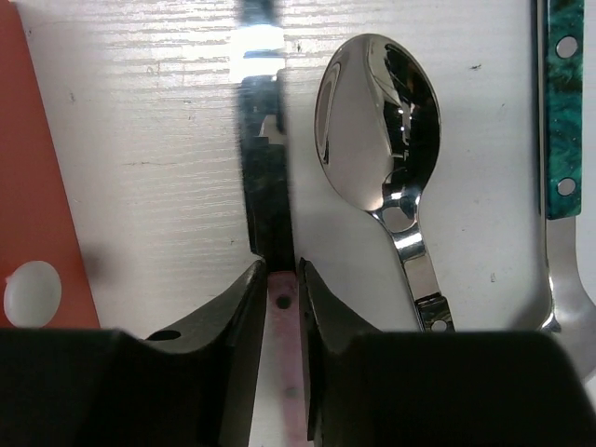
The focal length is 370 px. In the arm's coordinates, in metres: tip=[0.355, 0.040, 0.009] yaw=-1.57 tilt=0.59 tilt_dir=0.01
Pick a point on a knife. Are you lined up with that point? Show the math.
Knife: at (282, 303)
Going straight down, the gripper lands at: (282, 268)
Gap right in the image ≈ -0.001 m
Gap up in the image ≈ -0.016 m
Image right, in the arm's axes = (cos(yaw), sin(yaw)) = (cos(-1.57), sin(-1.57)) = (0.001, -1.000)
Image up, in the arm's axes = (-sin(yaw), cos(yaw)) = (1.000, 0.001)
Move = gap right * image right + gap up * image up = -0.001 * (0.001, -1.000) + (-0.016) * (1.000, 0.001) = (-0.016, 0.001) m
New position = tip + move = (0.355, 0.040) + (-0.016, 0.001) = (0.339, 0.041) m
Length of the move = sqrt((-0.016)^2 + 0.001^2) = 0.016 m
Lined up (within 0.02 m)? 0.016 < 0.02, so yes
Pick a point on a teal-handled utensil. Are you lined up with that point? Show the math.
Teal-handled utensil: at (562, 112)
Going straight down, the gripper lands at: (282, 268)
Gap right in the image ≈ 0.095 m
Gap up in the image ≈ 0.063 m
Image right, in the arm's axes = (cos(yaw), sin(yaw)) = (cos(-1.57), sin(-1.57)) = (0.001, -1.000)
Image up, in the arm's axes = (-sin(yaw), cos(yaw)) = (1.000, 0.001)
Move = gap right * image right + gap up * image up = 0.095 * (0.001, -1.000) + 0.063 * (1.000, 0.001) = (0.063, -0.095) m
New position = tip + move = (0.355, 0.040) + (0.063, -0.095) = (0.418, -0.055) m
Length of the move = sqrt(0.063^2 + (-0.095)^2) = 0.114 m
Lined up (within 0.02 m)? 0.114 >= 0.02, so no
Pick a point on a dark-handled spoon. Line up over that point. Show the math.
Dark-handled spoon: at (377, 121)
Going straight down, the gripper lands at: (282, 268)
Gap right in the image ≈ 0.029 m
Gap up in the image ≈ 0.059 m
Image right, in the arm's axes = (cos(yaw), sin(yaw)) = (cos(-1.57), sin(-1.57)) = (0.001, -1.000)
Image up, in the arm's axes = (-sin(yaw), cos(yaw)) = (1.000, 0.001)
Move = gap right * image right + gap up * image up = 0.029 * (0.001, -1.000) + 0.059 * (1.000, 0.001) = (0.059, -0.029) m
New position = tip + move = (0.355, 0.040) + (0.059, -0.029) = (0.414, 0.011) m
Length of the move = sqrt(0.059^2 + (-0.029)^2) = 0.066 m
Already lined up (within 0.02 m)? 0.066 >= 0.02, so no
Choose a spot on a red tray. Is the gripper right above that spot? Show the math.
Red tray: at (28, 186)
Going straight down, the gripper lands at: (282, 268)
Gap right in the image ≈ -0.085 m
Gap up in the image ≈ 0.037 m
Image right, in the arm's axes = (cos(yaw), sin(yaw)) = (cos(-1.57), sin(-1.57)) = (0.001, -1.000)
Image up, in the arm's axes = (-sin(yaw), cos(yaw)) = (1.000, 0.001)
Move = gap right * image right + gap up * image up = -0.085 * (0.001, -1.000) + 0.037 * (1.000, 0.001) = (0.037, 0.085) m
New position = tip + move = (0.355, 0.040) + (0.037, 0.085) = (0.392, 0.125) m
Length of the move = sqrt(0.037^2 + 0.085^2) = 0.093 m
Lined up (within 0.02 m)? 0.093 >= 0.02, so no
